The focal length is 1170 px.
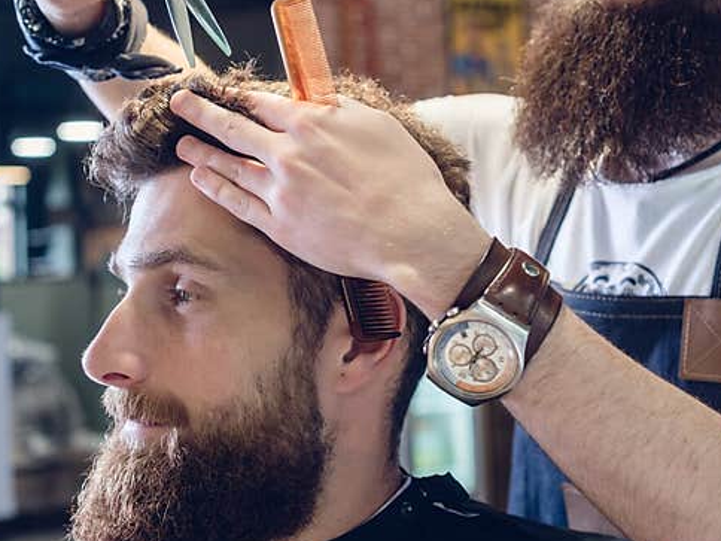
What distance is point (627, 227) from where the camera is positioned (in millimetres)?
1229

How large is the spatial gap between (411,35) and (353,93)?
5423 millimetres

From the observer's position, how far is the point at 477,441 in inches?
220

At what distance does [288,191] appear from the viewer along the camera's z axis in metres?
0.81

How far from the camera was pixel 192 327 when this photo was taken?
109 centimetres

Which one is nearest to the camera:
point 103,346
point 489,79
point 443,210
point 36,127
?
point 443,210

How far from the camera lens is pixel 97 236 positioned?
975cm

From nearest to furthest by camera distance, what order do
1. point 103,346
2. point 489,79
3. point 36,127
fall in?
point 103,346, point 489,79, point 36,127

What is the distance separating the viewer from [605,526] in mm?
1249

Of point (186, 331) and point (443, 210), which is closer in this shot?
point (443, 210)

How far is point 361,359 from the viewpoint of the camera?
3.87 feet

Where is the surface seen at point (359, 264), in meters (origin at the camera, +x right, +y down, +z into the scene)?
(0.00, 0.00, 0.82)

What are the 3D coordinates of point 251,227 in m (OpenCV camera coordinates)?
(-0.10, -0.04, 1.12)

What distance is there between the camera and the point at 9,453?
7.41 m

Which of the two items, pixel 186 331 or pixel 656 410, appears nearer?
pixel 656 410

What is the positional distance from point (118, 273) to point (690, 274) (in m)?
0.57

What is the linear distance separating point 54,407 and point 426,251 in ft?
25.9

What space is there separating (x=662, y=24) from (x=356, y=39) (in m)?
5.15

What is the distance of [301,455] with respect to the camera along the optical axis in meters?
1.15

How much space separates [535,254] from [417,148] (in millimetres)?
498

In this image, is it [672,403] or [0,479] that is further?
[0,479]

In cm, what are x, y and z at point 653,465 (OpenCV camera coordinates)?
(21, 14, 85)

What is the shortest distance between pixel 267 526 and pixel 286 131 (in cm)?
48
